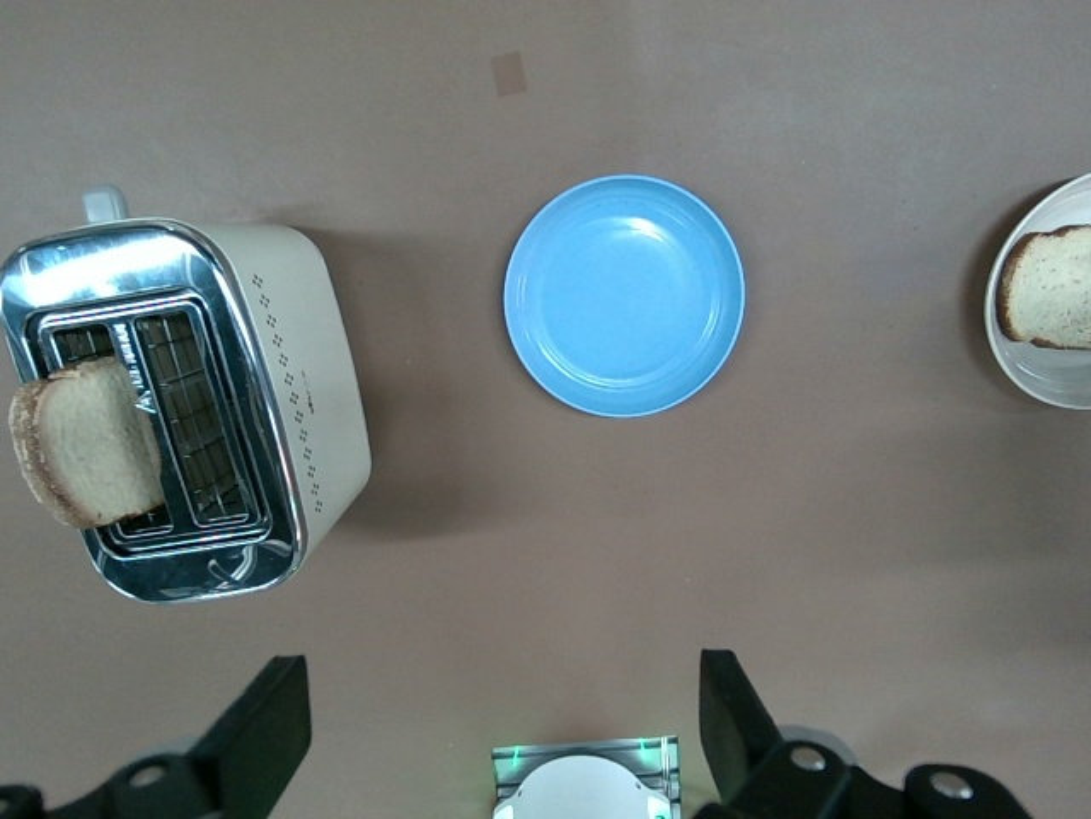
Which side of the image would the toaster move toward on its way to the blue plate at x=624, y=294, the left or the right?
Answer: right
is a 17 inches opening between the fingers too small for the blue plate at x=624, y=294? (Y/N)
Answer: N
